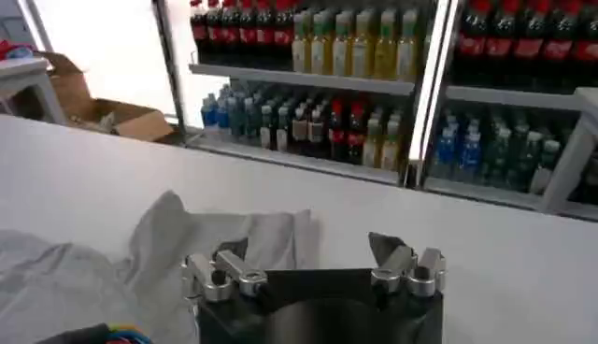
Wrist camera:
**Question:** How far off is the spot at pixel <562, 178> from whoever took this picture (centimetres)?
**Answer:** about 80.4 cm

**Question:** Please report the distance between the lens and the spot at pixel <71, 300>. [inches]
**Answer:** about 9.4 in

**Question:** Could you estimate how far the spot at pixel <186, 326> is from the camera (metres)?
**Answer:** about 0.221 m

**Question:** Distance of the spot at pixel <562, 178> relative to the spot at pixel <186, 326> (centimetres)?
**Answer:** about 97.0 cm

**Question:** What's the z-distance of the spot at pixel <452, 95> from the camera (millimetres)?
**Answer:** about 931 mm

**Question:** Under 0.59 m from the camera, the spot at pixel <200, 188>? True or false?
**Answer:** true

